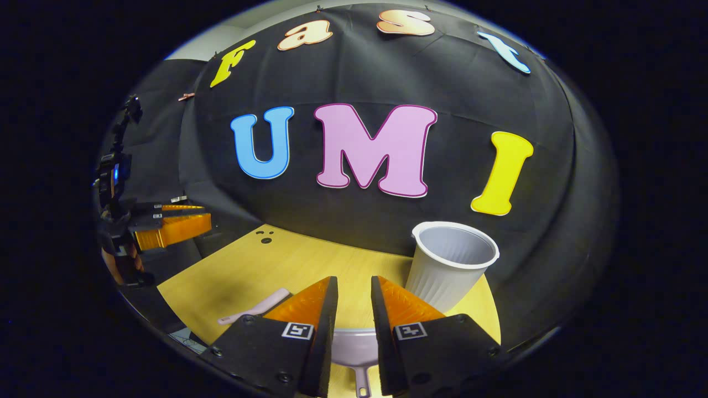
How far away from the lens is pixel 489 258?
1.020ft

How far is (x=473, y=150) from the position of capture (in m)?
0.38

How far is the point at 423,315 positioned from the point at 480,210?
19.84 inches

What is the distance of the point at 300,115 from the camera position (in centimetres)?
46.3

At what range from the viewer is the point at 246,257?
576 millimetres

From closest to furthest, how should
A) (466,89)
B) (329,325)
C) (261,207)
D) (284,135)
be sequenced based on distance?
1. (329,325)
2. (466,89)
3. (284,135)
4. (261,207)

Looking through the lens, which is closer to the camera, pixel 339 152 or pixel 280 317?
pixel 280 317

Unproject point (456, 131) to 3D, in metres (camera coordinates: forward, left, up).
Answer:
(0.372, -0.263, 0.211)

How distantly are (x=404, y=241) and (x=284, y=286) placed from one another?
17.38 inches

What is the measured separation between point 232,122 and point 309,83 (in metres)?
0.40

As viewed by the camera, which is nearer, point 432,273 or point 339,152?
point 432,273

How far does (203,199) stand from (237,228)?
26.9 centimetres

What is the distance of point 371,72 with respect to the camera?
0.34 m

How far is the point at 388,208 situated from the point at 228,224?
808 millimetres

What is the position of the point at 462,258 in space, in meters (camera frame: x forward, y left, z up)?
(0.431, -0.316, -0.185)

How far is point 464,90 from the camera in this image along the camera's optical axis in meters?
0.30

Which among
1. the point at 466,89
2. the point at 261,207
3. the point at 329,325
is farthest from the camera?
the point at 261,207

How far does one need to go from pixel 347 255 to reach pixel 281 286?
11.30 inches

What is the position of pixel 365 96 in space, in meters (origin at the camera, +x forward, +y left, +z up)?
(0.387, -0.027, 0.319)

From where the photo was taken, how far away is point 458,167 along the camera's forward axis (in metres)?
0.42

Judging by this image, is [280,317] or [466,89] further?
[466,89]

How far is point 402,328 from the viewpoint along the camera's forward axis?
0.216 ft

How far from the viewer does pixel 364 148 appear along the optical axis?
1.525 ft
